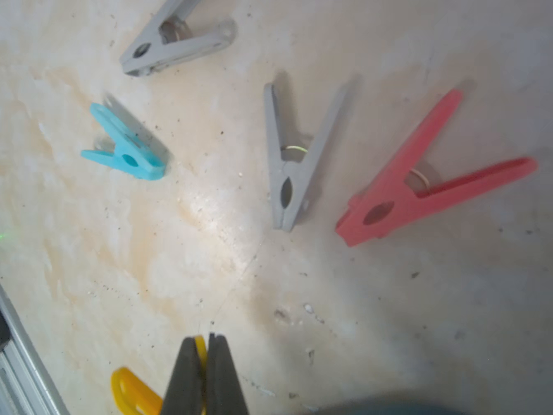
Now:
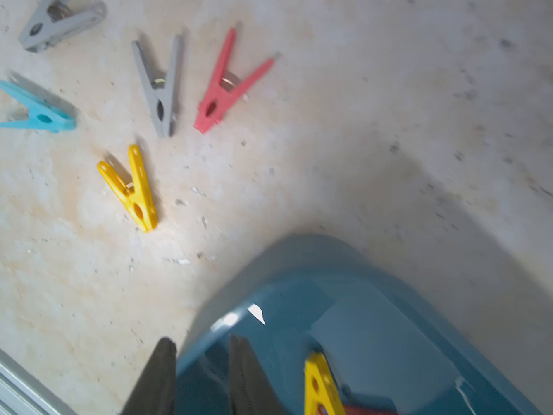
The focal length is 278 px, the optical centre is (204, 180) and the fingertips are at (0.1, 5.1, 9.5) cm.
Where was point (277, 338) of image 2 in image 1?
out of view
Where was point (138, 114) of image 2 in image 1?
[248, 182]
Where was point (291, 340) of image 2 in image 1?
out of view
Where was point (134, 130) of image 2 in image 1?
[237, 201]
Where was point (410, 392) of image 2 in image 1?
out of view
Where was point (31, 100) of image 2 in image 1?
[119, 133]
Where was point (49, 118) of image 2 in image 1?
[135, 161]
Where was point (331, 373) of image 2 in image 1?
out of view
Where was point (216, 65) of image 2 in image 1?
[405, 147]
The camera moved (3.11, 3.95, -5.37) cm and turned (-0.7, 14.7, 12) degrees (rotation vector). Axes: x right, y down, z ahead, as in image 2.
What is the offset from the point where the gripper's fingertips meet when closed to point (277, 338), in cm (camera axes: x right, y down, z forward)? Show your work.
Match in image 1: out of view, so can't triangulate
Depth ≈ 19.6 cm
Right of the camera ≈ 5.1 cm
Down from the camera ≈ 10.3 cm
Offset = (right, down, depth) - fingertips = (5.1, 10.3, 19.6) - (0.1, 5.1, 9.5) = (5.0, 5.2, 10.1) cm
If I closed now, would that point be between the fingertips? no
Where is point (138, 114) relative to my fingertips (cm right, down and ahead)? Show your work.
Match in image 1: (248, 182)
Lens distortion: small, but non-square pixels can throw off triangulation
Depth ≈ 18.6 cm
Right of the camera ≈ -4.4 cm
Down from the camera ≈ -4.1 cm
Offset = (right, down, depth) - fingertips = (-4.4, -4.1, 18.6) - (0.1, 5.1, 9.5) = (-4.5, -9.2, 9.1) cm
If I closed now, would that point be between the fingertips? no
